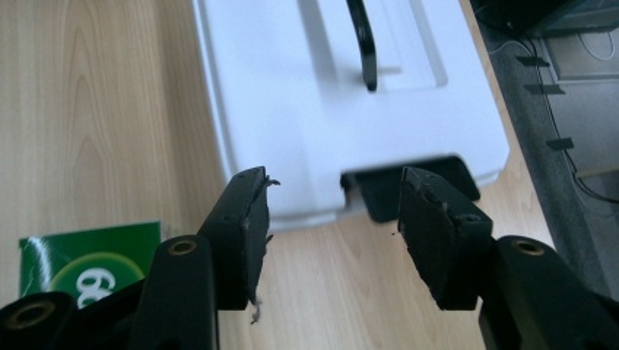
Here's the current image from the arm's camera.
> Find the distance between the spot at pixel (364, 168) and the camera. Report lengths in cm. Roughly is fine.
About 17cm.
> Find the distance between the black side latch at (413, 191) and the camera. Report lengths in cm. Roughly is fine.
About 9cm.
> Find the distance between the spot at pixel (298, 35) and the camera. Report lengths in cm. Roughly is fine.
About 18cm.
